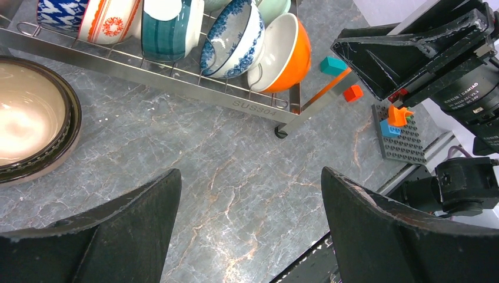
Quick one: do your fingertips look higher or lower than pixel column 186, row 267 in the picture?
Higher.

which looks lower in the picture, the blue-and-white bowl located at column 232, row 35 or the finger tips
The finger tips.

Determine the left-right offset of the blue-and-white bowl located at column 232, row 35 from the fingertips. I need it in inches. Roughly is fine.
Left by 1 in.

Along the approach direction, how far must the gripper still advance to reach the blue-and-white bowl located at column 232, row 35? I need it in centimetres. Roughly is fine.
Around 29 cm.

